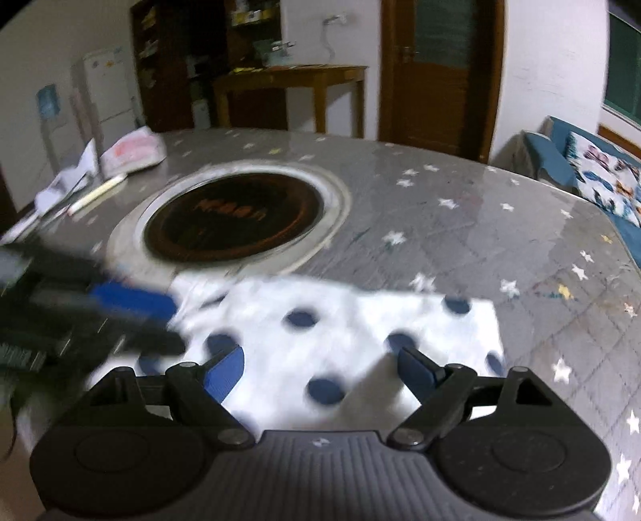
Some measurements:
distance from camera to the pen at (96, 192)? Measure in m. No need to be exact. 0.43
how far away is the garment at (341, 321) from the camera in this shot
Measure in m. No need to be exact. 0.18
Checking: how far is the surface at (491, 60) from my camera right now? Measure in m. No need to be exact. 1.45
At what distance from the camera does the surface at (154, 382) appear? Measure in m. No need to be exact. 0.08
